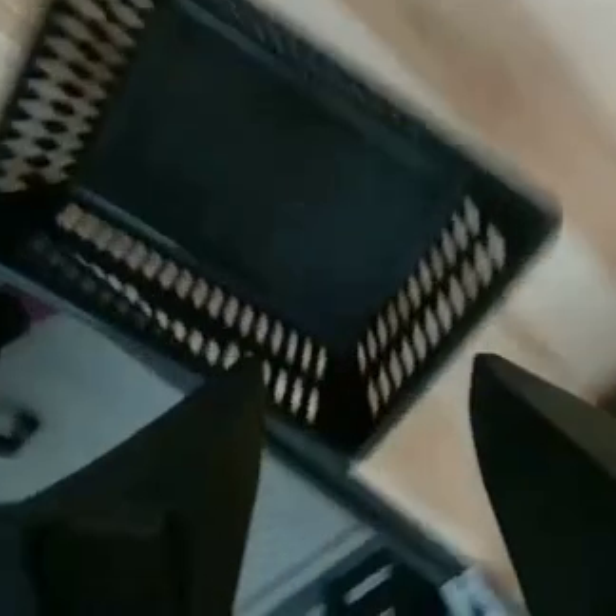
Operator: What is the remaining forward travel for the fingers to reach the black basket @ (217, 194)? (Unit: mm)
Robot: 132 mm ahead.
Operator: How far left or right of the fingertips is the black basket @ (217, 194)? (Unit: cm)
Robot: Should be 4.6 cm to the left.
